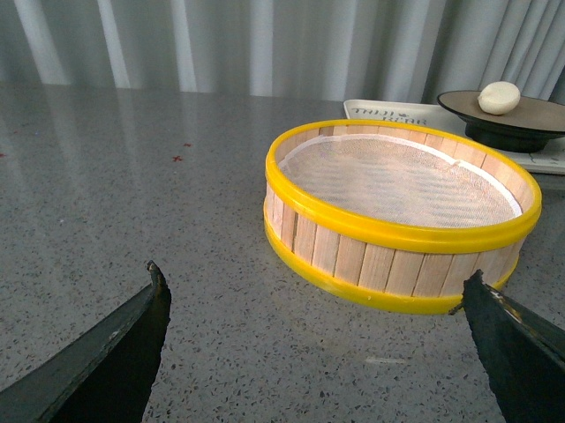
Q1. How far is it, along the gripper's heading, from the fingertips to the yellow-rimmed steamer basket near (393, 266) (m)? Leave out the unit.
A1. 0.096

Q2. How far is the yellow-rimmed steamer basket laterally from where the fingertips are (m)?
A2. right by 0.060

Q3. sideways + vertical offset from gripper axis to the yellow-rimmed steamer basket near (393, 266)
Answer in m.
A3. right by 0.060, down by 0.067

